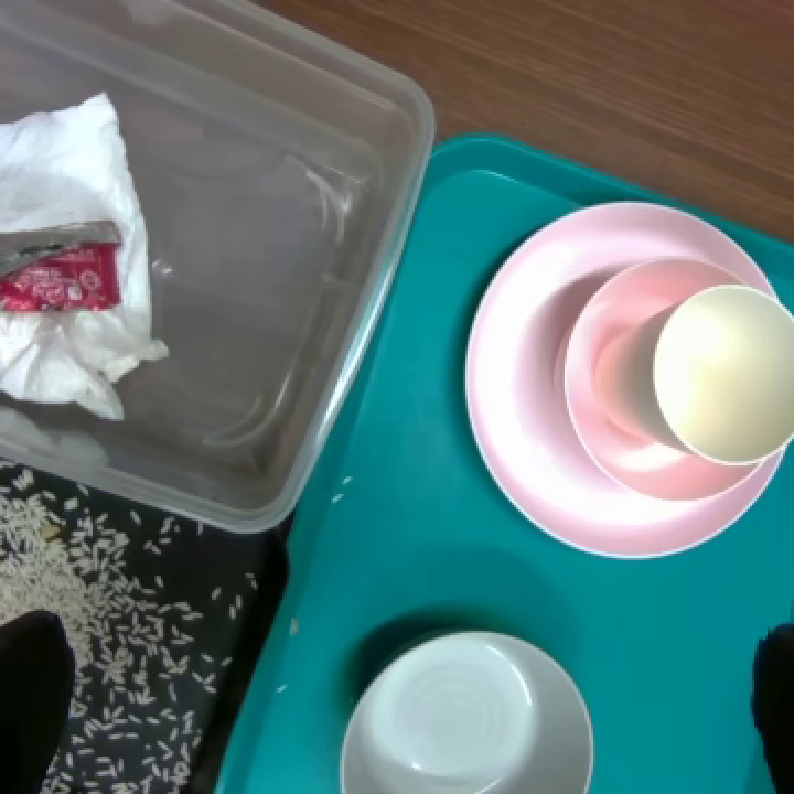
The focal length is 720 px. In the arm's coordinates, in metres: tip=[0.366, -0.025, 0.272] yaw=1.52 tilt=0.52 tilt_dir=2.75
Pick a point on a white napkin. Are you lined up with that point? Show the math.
White napkin: pixel (34, 175)
Going straight down, the gripper lands at: (315, 481)
Gap right in the image ~ -0.128 m
Gap up in the image ~ 0.140 m
Image right, in the arm's axes = (cos(yaw), sin(yaw)) = (cos(1.52), sin(1.52)) = (0.051, 0.999)
Image up, in the arm's axes = (-sin(yaw), cos(yaw)) = (-0.999, 0.051)
Move = gap right * image right + gap up * image up = -0.128 * (0.051, 0.999) + 0.140 * (-0.999, 0.051) = (-0.146, -0.121) m
Target = tip + move = (0.366, -0.025) + (-0.146, -0.121) = (0.220, -0.146) m
Distance to move = sqrt((-0.146)**2 + (-0.121)**2) = 0.190 m
Lined up (within 0.02 m)? 0.190 >= 0.02, so no
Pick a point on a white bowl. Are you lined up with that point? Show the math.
White bowl: pixel (470, 720)
Going straight down, the gripper lands at: (315, 481)
Gap right in the image ~ 0.083 m
Gap up in the image ~ -0.126 m
Image right, in the arm's axes = (cos(yaw), sin(yaw)) = (cos(1.52), sin(1.52)) = (0.051, 0.999)
Image up, in the arm's axes = (-sin(yaw), cos(yaw)) = (-0.999, 0.051)
Move = gap right * image right + gap up * image up = 0.083 * (0.051, 0.999) + (-0.126) * (-0.999, 0.051) = (0.130, 0.076) m
Target = tip + move = (0.366, -0.025) + (0.130, 0.076) = (0.496, 0.051) m
Distance to move = sqrt(0.130**2 + 0.076**2) = 0.151 m
Lined up (within 0.02 m)? 0.151 >= 0.02, so no
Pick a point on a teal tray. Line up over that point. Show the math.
Teal tray: pixel (417, 554)
Going straight down, the gripper lands at: (315, 481)
Gap right in the image ~ 0.054 m
Gap up in the image ~ -0.039 m
Image right, in the arm's axes = (cos(yaw), sin(yaw)) = (cos(1.52), sin(1.52)) = (0.051, 0.999)
Image up, in the arm's axes = (-sin(yaw), cos(yaw)) = (-0.999, 0.051)
Move = gap right * image right + gap up * image up = 0.054 * (0.051, 0.999) + (-0.039) * (-0.999, 0.051) = (0.042, 0.052) m
Target = tip + move = (0.366, -0.025) + (0.042, 0.052) = (0.408, 0.027) m
Distance to move = sqrt(0.042**2 + 0.052**2) = 0.067 m
Lined up before moving (within 0.02 m)? 0.067 >= 0.02, so no
